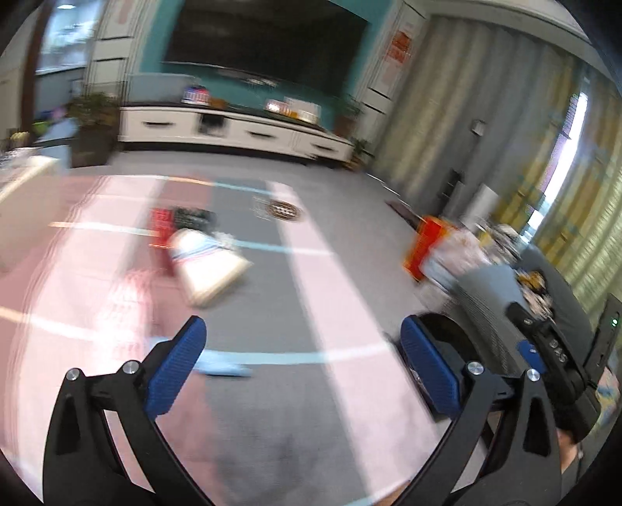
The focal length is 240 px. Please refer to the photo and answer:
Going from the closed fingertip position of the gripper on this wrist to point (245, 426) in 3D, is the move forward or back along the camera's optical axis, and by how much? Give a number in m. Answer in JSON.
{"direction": "forward", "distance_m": 0.062}

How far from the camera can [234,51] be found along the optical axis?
1.370 meters

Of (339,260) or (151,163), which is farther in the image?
(151,163)

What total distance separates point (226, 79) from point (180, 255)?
1967mm

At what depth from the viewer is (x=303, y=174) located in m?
1.944

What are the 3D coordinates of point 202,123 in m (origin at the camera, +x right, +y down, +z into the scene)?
(-0.770, -0.980, 1.544)

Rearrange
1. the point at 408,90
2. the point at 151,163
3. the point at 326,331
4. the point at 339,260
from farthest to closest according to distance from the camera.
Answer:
1. the point at 408,90
2. the point at 151,163
3. the point at 339,260
4. the point at 326,331

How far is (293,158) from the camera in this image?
6.901ft

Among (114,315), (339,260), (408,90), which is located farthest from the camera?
(408,90)

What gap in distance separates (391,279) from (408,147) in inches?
69.63

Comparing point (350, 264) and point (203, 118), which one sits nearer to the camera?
point (350, 264)

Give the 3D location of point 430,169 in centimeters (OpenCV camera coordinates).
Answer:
(128.0, -80.9, 203.3)

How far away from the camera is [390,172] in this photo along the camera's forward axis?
2.495m

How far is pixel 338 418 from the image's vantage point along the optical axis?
0.750ft

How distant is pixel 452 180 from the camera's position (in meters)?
1.556

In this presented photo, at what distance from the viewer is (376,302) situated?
1034 millimetres

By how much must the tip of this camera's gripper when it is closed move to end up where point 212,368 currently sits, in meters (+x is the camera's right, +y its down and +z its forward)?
(-0.094, 0.089, 0.087)

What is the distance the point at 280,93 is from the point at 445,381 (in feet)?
7.494

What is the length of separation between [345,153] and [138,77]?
1.997 m

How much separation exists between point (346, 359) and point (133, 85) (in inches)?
81.93

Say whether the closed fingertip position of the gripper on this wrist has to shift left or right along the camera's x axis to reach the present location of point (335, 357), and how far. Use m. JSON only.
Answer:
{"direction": "right", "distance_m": 0.045}

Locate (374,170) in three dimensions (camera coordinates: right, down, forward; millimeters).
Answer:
(883, -975, 2684)

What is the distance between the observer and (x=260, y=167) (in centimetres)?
179.3

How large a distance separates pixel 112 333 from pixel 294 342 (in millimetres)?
234

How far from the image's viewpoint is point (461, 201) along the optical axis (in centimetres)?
174.6

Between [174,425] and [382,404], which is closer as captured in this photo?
[174,425]

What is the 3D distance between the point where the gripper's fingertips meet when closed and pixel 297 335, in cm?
19.1
